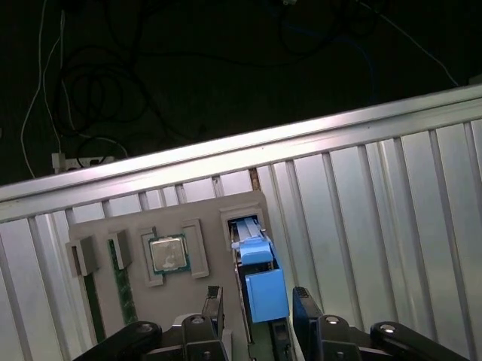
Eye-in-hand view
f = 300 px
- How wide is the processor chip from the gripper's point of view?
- 33 millimeters
